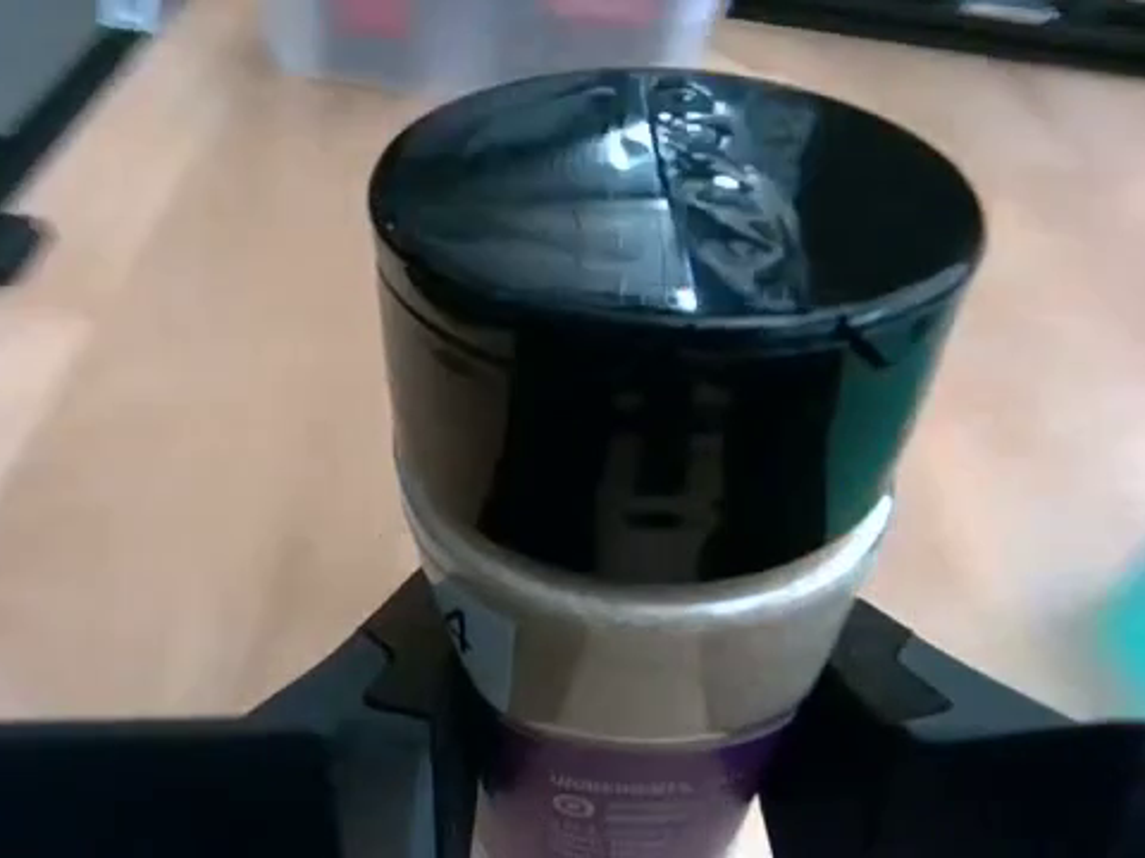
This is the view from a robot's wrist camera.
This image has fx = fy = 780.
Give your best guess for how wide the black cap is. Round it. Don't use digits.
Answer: four centimetres
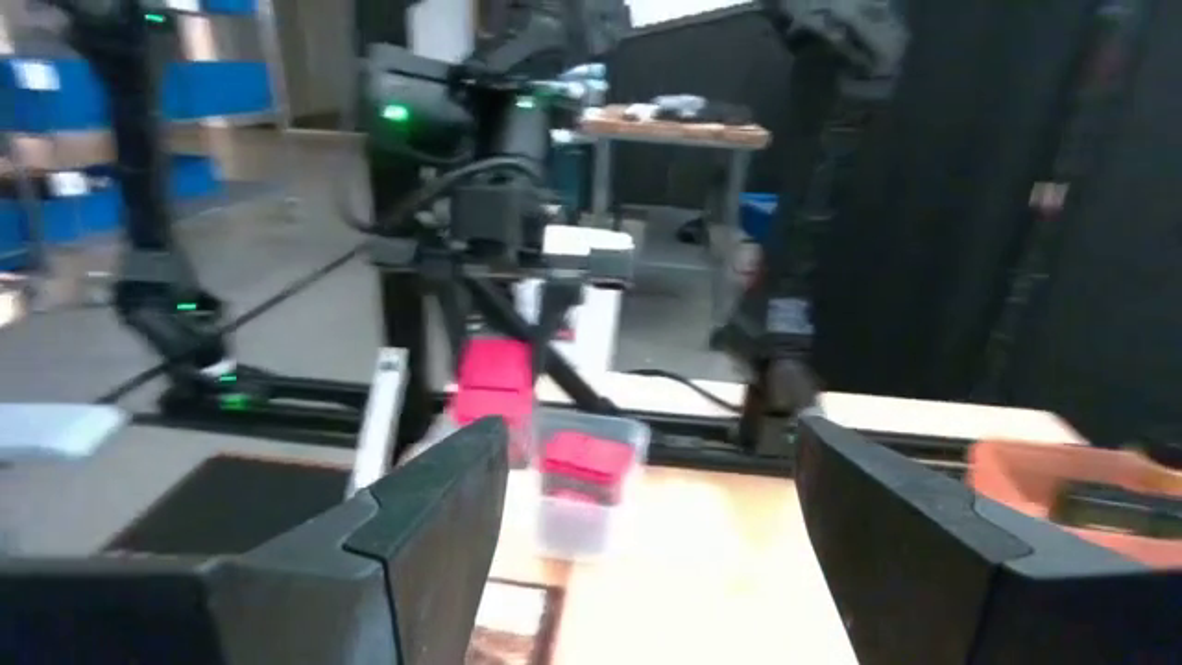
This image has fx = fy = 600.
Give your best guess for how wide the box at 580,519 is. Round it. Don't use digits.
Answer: eight centimetres
